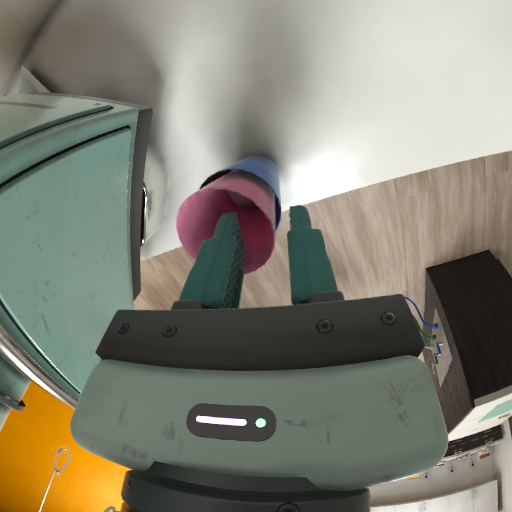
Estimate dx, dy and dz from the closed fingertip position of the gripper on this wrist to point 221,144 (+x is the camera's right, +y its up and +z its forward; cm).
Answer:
(-4.1, 9.5, 7.5)

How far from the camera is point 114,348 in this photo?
0.204 feet

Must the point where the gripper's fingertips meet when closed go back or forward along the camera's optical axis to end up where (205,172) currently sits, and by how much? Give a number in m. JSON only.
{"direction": "forward", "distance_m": 0.097}

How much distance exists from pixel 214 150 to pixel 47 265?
0.611ft

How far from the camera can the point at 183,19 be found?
148 mm

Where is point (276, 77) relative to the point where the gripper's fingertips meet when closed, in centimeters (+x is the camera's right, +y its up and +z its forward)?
(1.2, 14.1, 2.5)

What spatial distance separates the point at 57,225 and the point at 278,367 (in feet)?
0.452

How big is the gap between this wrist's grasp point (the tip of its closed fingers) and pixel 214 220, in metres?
0.061

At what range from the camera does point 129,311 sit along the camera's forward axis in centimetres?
7.5

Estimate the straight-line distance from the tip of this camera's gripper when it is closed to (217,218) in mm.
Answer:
63

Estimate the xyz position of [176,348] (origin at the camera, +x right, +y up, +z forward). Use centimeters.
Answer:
(-2.1, -2.5, 6.1)

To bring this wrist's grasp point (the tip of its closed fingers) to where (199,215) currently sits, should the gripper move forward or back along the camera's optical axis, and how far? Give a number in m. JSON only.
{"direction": "forward", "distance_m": 0.027}

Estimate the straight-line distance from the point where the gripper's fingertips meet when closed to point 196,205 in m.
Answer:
0.055

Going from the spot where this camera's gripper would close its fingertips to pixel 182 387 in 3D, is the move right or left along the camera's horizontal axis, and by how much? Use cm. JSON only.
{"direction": "left", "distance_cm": 2.3}

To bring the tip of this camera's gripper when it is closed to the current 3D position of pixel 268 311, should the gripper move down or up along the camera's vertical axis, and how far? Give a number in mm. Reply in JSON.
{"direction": "down", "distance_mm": 33}

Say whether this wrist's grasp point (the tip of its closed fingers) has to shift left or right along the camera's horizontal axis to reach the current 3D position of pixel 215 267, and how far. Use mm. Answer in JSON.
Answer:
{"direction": "left", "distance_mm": 24}

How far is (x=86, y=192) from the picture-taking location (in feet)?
0.408

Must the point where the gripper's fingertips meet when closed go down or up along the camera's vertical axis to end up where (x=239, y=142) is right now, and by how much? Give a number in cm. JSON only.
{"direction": "up", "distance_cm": 9.4}

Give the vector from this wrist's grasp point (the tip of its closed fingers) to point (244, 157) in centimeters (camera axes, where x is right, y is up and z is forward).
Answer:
(-1.8, 8.1, 7.9)

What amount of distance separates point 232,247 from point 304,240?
1.36 inches
